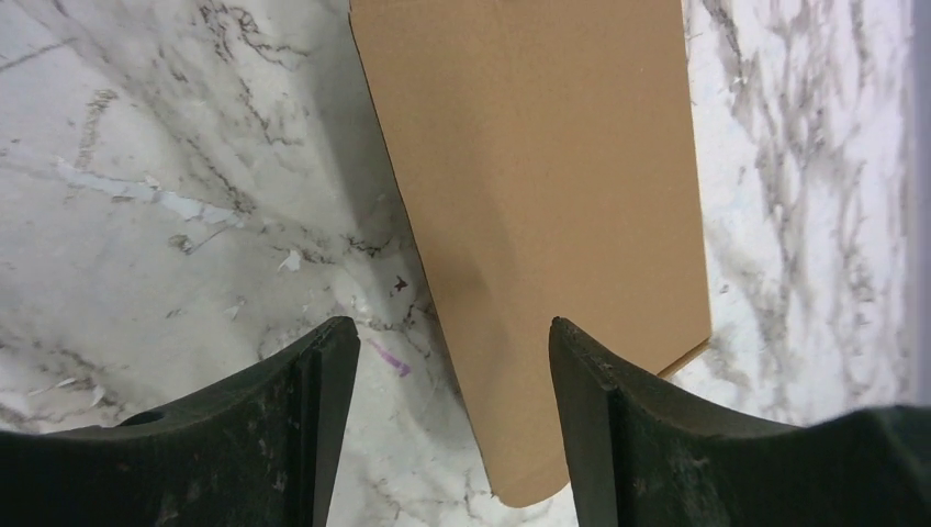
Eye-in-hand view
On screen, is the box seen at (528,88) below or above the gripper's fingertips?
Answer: Above.
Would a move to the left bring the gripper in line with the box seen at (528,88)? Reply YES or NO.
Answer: NO.
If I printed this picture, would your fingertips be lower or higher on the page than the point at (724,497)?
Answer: Higher.
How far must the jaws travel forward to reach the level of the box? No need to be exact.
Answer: 7 cm.
